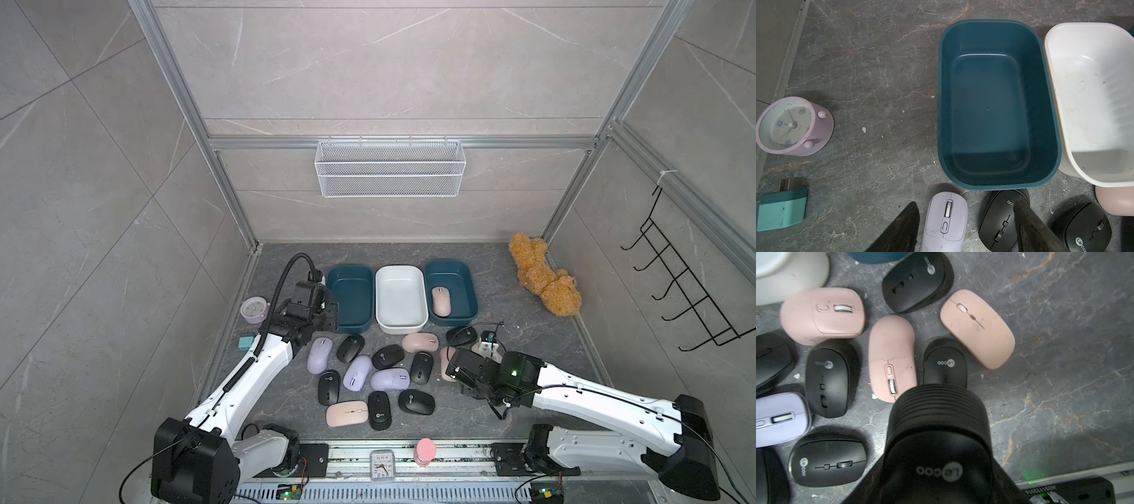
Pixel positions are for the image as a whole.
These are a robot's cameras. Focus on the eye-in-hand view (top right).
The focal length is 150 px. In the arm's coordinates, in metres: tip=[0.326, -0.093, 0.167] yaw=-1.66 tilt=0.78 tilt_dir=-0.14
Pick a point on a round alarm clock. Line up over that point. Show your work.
Round alarm clock: pixel (793, 125)
Spot straight below the gripper: (962, 191)
Gap right in the picture ≈ -0.263 m
Gap up in the picture ≈ 0.093 m
Picture right, in the arm's axes = (cos(yaw), sin(yaw)) = (cos(-1.66), sin(-1.66)) = (-0.089, -0.996)
Picture up, in the arm's axes = (-sin(yaw), cos(yaw)) = (0.996, -0.089)
Move = gap right × picture right + gap up × picture up = -0.263 × (-0.089, -0.996) + 0.093 × (0.996, -0.089) = (0.116, 0.254) m
Target = tip + move = (0.326, -0.093) + (0.116, 0.254) = (0.442, 0.161) m
Length of the move = √(0.116² + 0.254²) = 0.279 m
Lined up already (within 0.02 m)? 0.279 ≥ 0.02, so no
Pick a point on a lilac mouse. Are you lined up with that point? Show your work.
Lilac mouse: pixel (944, 229)
Spot straight below the gripper: (962, 191)
Gap right in the picture ≈ -0.025 m
Gap up in the picture ≈ -0.040 m
Picture right, in the arm's axes = (cos(yaw), sin(yaw)) = (cos(-1.66), sin(-1.66)) = (-0.089, -0.996)
Picture up, in the arm's axes = (-sin(yaw), cos(yaw)) = (0.996, -0.089)
Move = gap right × picture right + gap up × picture up = -0.025 × (-0.089, -0.996) + (-0.040) × (0.996, -0.089) = (-0.038, 0.028) m
Target = tip + move = (0.326, -0.093) + (-0.038, 0.028) = (0.288, -0.065) m
Length of the move = √((-0.038)² + 0.028²) = 0.047 m
Lined up (within 0.02 m)? 0.047 ≥ 0.02, so no
